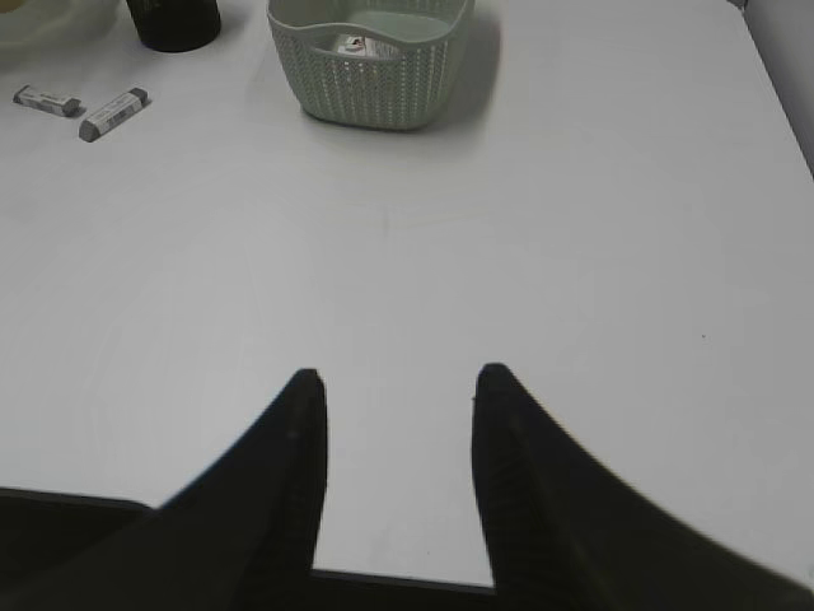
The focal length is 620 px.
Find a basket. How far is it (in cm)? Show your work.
Pixel: (374, 64)
Opposite edges: (282, 64), (459, 64)
Span in the image = 459 − 282 = 177 px
Physical span ≈ 13.5 cm
Depth = focal length × physical span / span in the image = 620 × 13.5 / 177 = 47.3 cm
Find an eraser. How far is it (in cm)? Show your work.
Pixel: (117, 111)
Opposite edges: (79, 136), (147, 93)
Span in the image = √((147 − 79)² + (136 − 93)²) = 80 px
Physical span ≈ 6.5 cm
Depth = focal length × physical span / span in the image = 620 × 6.5 / 80 = 50.4 cm
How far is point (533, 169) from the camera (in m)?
0.48
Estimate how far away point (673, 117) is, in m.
0.52
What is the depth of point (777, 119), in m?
0.52
